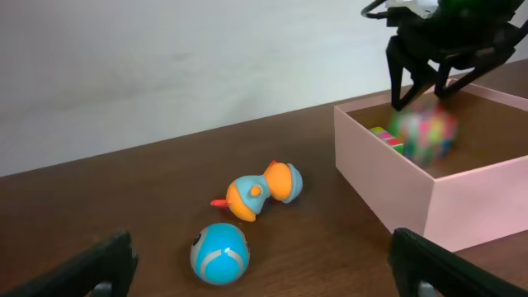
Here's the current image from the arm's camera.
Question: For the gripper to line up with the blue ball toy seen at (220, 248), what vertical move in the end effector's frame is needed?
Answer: Relative to where the jaws point in the wrist view, the blue ball toy seen at (220, 248) is 121 millimetres down.

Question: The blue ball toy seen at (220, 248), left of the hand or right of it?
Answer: The lateral correction needed for the blue ball toy seen at (220, 248) is to the left.

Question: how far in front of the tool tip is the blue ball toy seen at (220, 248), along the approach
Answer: For the fingertips to be even with the blue ball toy seen at (220, 248), the arm must advance 113 millimetres.

